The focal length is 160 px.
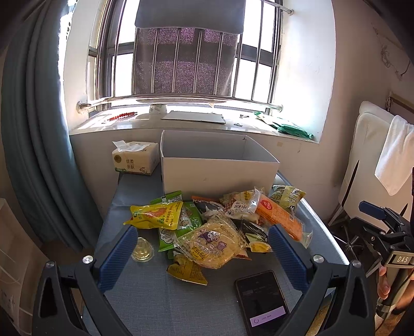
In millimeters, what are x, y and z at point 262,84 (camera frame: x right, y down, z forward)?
(413, -667, 926)

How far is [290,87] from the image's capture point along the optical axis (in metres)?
0.81

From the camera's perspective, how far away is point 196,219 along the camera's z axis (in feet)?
1.05

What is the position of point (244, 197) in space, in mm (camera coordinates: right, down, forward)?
(86, 39, 334)

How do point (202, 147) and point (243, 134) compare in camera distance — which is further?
point (243, 134)

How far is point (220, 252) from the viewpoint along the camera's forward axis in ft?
0.72

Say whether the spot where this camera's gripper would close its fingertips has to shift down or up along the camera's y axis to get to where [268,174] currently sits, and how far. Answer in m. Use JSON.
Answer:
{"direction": "up", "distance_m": 0.047}

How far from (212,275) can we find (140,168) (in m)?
0.36

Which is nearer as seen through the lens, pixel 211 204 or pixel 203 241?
pixel 203 241

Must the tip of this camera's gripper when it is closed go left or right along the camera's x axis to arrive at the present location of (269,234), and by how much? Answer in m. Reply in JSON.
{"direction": "right", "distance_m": 0.048}

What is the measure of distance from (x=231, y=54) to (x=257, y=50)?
0.18 metres

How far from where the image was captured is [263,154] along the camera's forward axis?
1.445 feet

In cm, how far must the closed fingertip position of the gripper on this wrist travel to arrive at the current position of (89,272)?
9.7

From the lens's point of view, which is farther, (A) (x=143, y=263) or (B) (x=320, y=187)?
(B) (x=320, y=187)

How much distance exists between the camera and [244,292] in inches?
7.95

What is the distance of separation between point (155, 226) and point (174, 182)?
11.8 centimetres

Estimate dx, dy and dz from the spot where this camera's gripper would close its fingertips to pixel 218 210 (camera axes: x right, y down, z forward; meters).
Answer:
(0.029, 0.026, 0.180)

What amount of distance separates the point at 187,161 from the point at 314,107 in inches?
31.17

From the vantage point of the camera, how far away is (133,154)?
434 mm

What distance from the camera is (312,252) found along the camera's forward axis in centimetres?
27.6

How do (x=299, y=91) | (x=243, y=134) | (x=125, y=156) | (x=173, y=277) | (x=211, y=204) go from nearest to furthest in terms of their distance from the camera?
(x=173, y=277) → (x=211, y=204) → (x=125, y=156) → (x=243, y=134) → (x=299, y=91)

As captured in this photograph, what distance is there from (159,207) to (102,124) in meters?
0.53

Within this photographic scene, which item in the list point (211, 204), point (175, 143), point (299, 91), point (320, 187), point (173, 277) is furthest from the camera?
point (320, 187)

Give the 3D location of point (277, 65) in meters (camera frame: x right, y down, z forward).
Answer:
(0.536, -0.842, 0.853)

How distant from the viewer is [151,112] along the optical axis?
72.6cm

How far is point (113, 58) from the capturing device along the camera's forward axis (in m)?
0.65

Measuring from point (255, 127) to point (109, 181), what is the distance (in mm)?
686
